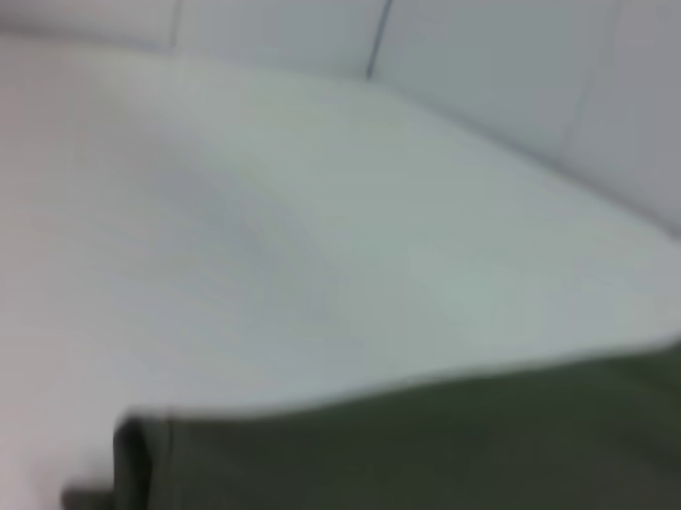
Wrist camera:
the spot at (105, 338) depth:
40.5 centimeters
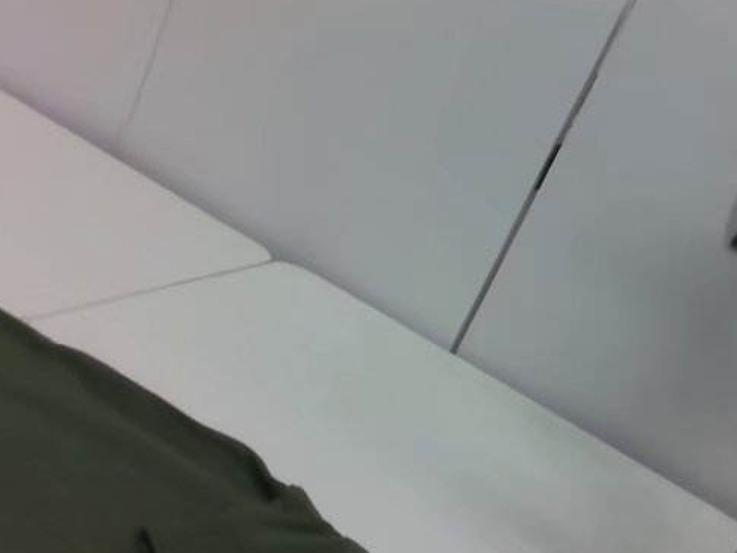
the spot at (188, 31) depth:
85.7 centimeters
